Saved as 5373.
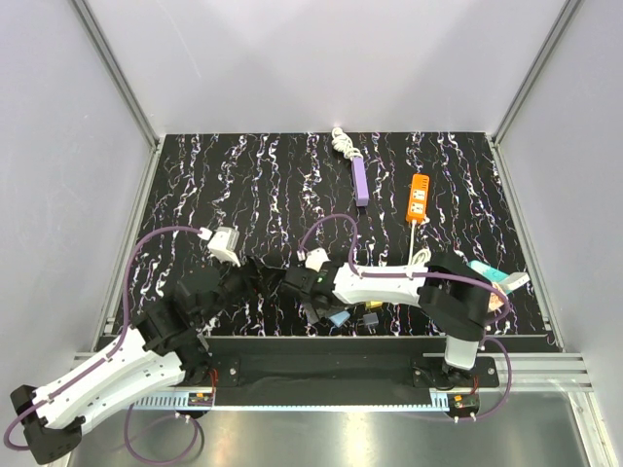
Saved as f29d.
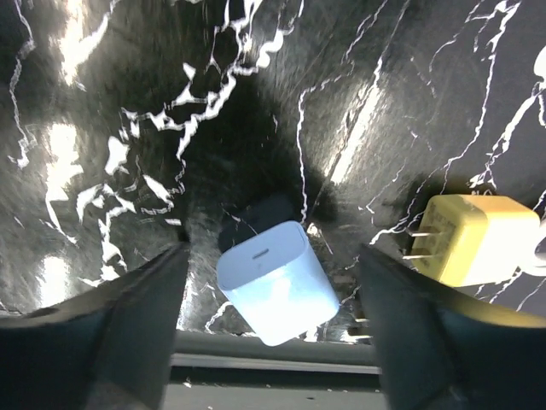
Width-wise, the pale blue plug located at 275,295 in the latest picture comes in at 4.0 cm.
